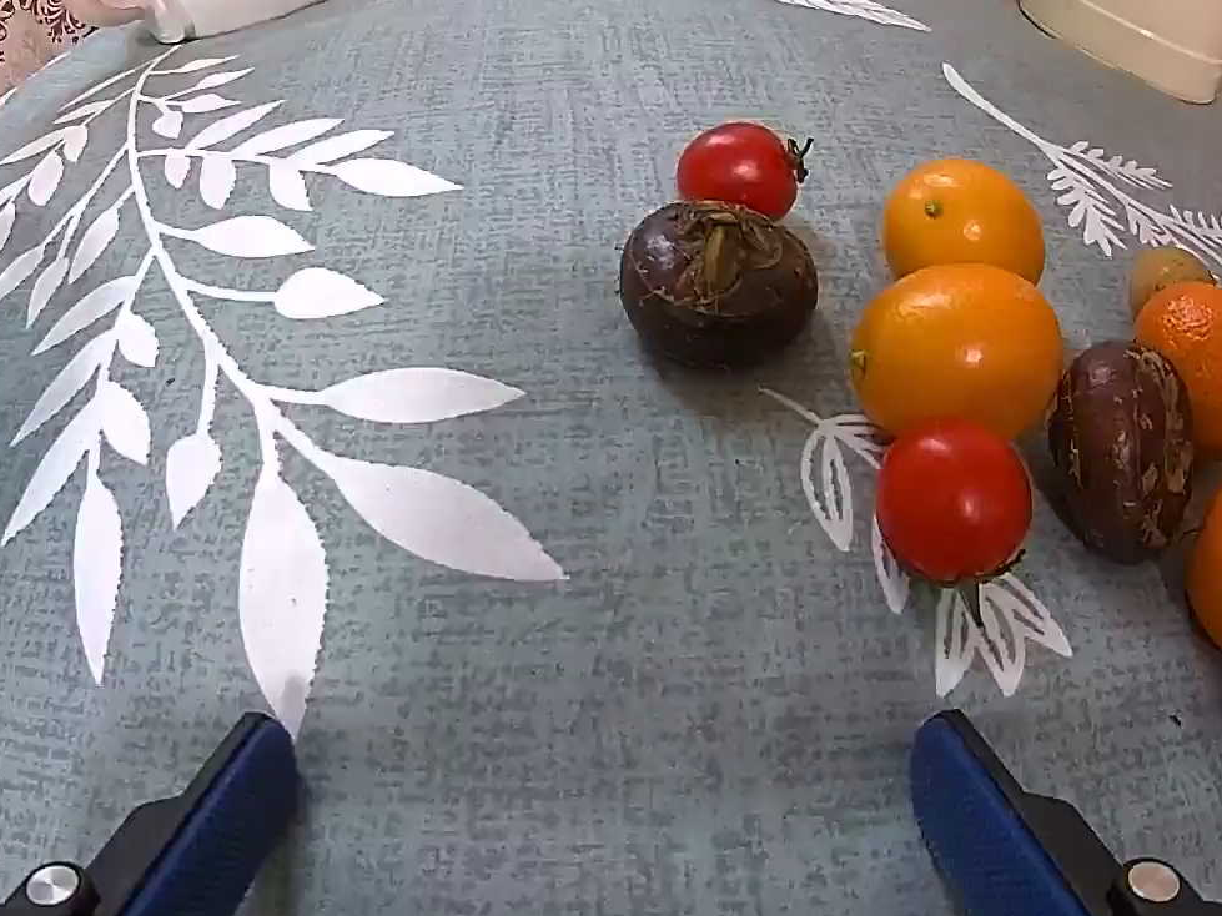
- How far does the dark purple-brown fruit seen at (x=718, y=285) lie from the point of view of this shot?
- 14.1 cm
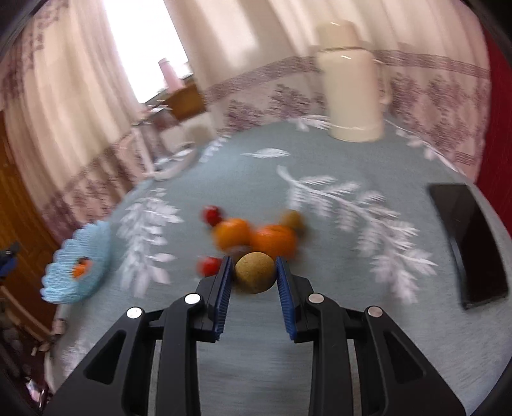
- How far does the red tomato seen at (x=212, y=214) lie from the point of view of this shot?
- 26.5 cm
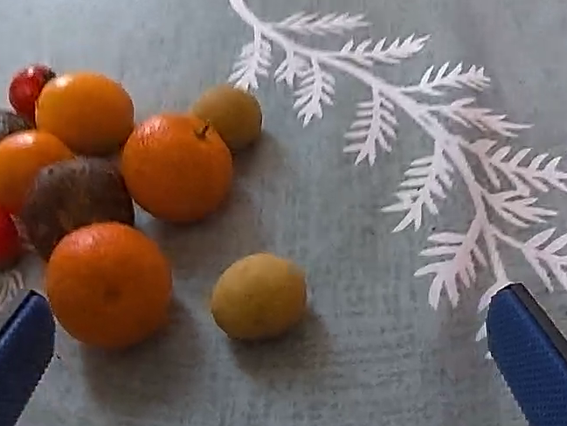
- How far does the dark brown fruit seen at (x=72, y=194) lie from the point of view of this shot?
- 18.1 cm
